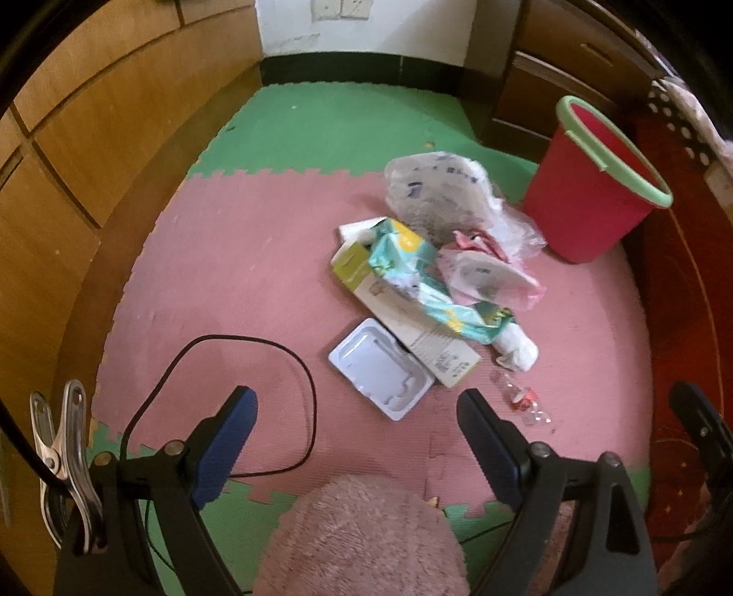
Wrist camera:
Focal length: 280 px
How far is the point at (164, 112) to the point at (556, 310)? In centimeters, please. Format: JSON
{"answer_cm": 81.3}
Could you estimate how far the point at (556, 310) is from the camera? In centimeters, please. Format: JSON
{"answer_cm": 40.2}
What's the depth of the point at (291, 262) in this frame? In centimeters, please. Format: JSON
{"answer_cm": 42.3}
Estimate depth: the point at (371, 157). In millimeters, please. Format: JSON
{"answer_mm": 537}
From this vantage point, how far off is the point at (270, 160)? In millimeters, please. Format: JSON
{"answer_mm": 531}
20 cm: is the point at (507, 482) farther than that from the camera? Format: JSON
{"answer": false}
